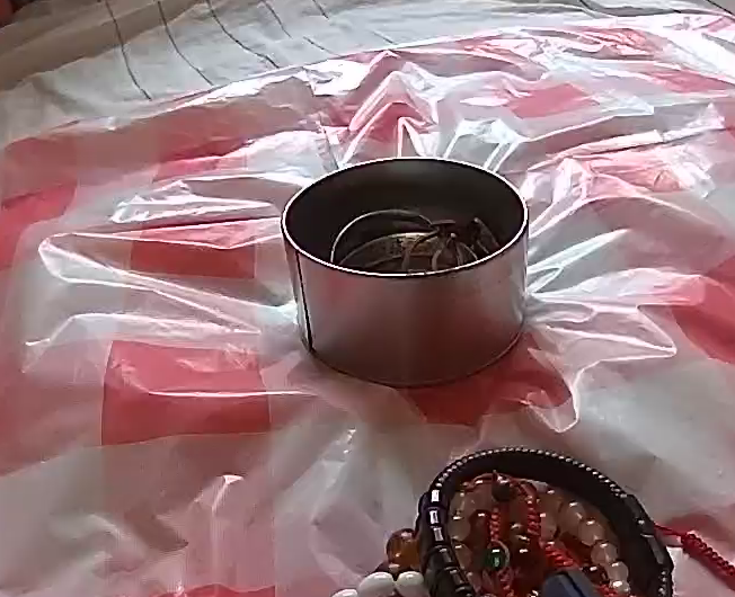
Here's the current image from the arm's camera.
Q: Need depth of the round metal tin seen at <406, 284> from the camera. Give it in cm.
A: Roughly 23.9 cm.
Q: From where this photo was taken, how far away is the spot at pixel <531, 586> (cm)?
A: Roughly 17.5 cm.
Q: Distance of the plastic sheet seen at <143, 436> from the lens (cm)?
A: Roughly 21.6 cm.
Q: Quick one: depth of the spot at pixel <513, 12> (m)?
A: Roughly 0.655 m.
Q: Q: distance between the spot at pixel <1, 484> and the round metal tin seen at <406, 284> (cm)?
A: Roughly 15.6 cm.
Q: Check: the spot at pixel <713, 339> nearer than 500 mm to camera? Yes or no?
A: Yes.
